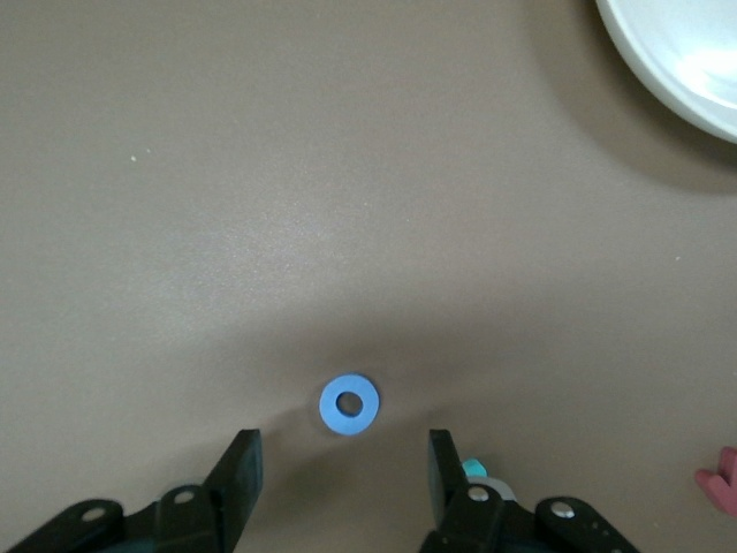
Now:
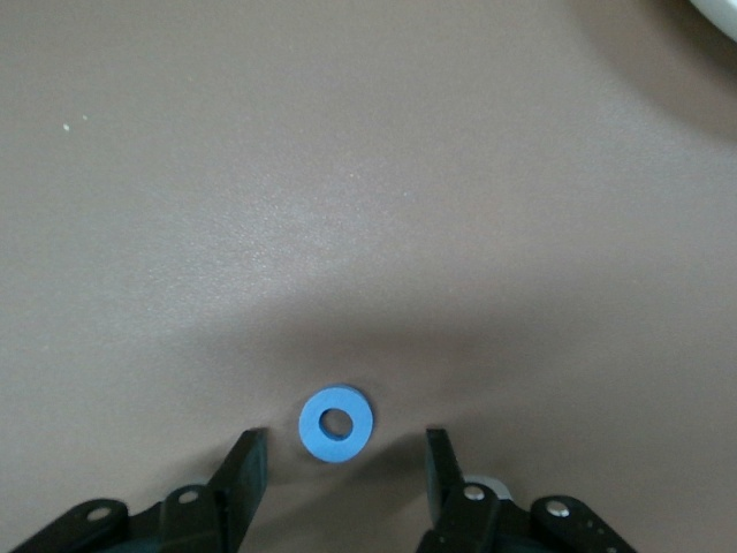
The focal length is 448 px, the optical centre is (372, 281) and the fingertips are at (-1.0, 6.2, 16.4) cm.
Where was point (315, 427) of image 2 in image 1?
[333, 407]
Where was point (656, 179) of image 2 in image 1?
[609, 212]
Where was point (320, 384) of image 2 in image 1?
[336, 372]
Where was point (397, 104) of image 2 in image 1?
[403, 147]
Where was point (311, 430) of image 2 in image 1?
[329, 409]
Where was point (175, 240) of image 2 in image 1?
[220, 253]
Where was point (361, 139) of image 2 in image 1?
[373, 175]
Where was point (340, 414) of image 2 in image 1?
[352, 396]
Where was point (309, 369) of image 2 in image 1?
[325, 360]
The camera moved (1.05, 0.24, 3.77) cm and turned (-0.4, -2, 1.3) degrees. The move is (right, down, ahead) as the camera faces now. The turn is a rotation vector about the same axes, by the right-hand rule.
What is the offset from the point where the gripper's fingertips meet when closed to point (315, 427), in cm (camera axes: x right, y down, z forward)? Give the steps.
Match in image 1: (333, 407)
Lens distortion: small
Corrected for the turn = (333, 407) rotated by (0.4, 2, -1.3) degrees = (352, 404)
Disparity in x = 352 − 315 = 37 px
Pixels from centre = 352 − 372 = -20 px
Depth = (focal length × move right − pixels from centre × move ahead) / disparity = (448 × 1.05 − (-20) × 3.77) / 37 = (470.4 − (-75.4)) / 37 = 545.8 / 37 = 14.8 cm
Right of the camera = (x − centre x) × depth / focal length = (315 − 372) × 14.8 / 448 = -1.9 cm
Down from the camera = (y − centre y) × depth / focal length = (427 − 281) × 14.8 / 448 = 4.8 cm
From the fingertips = (right, down, depth) − fingertips = (-1.9, 4.8, 14.8) − (-1.0, 6.2, 16.4) = (-0.9, -1.4, -1.6) cm
Between the fingers? maybe
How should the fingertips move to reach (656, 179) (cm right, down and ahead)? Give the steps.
Match in image 1: (609, 212)
Lens distortion: small
Corrected for the turn = (609, 212) rotated by (0.4, 2, -1.3) degrees = (628, 202)
Disparity in x = 628 − 656 = -28 px
Pixels from centre = 628 − 372 = 256 px
Depth = (focal length × move right − pixels from centre × move ahead) / disparity = (448 × 1.05 − 256 × 3.77) / (-28) = (470.4 − 965.12) / (-28) = -494.72 / (-28) = 17.7 cm
Right of the camera ≈ 11.4 cm
Down from the camera ≈ -4.1 cm
From the fingertips = (right, down, depth) − fingertips = (11.4, -4.1, 17.7) − (-1.0, 6.2, 16.4) = (12.4, -10.3, 1.3) cm
Between the fingers? no
